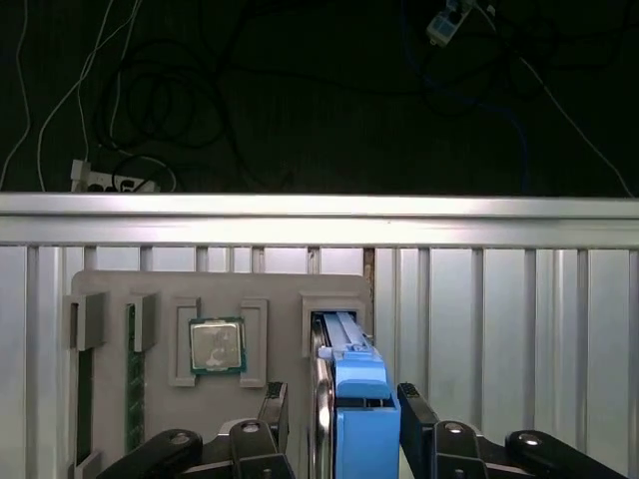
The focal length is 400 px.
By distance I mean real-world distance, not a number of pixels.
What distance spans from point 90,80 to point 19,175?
33.5 cm

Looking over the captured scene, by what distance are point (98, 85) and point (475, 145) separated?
1.096 m

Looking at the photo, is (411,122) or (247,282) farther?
(411,122)

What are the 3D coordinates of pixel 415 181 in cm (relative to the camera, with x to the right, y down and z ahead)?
(27.7, -18.4, 113.7)

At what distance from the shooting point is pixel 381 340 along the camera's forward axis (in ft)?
0.937

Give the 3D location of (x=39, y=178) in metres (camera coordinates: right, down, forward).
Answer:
(-0.792, -0.189, 1.104)

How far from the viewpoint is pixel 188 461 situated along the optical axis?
0.098 meters

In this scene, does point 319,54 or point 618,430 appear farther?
point 319,54

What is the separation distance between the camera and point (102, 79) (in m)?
1.111

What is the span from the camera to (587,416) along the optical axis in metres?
0.291

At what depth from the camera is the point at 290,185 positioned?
112.1cm

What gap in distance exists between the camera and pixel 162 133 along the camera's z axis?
1112 millimetres

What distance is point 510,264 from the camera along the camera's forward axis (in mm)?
290

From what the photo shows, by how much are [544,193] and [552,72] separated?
13.99 inches

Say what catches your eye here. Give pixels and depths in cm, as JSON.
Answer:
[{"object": "disk", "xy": [361, 399], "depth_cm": 12.9}, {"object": "grey fixture plate", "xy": [280, 289], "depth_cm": 27.5}, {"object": "processor chip", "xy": [218, 346], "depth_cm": 26.1}, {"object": "memory stick", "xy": [134, 378], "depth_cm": 25.5}]

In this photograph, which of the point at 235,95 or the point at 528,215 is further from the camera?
the point at 235,95

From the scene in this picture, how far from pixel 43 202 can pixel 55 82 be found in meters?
1.088

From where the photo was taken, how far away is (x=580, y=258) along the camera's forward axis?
29.2cm
